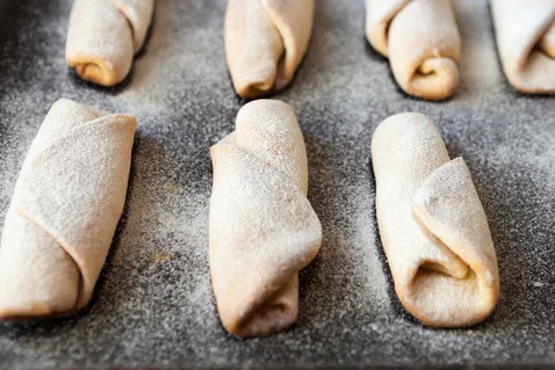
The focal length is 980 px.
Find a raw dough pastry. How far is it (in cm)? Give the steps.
Pixel: (260, 220)
Edges: (256, 334), (267, 100)
Span in pixels = √((267 − 256)² + (334 − 100)²) = 234 px
Real span ≈ 8.5 cm
Distance from the camera = focal length × real span / span in pixels = 980 × 8.5 / 234 = 35.6 cm
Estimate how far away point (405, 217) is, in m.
0.359
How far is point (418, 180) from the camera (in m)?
0.370
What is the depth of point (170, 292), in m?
0.352
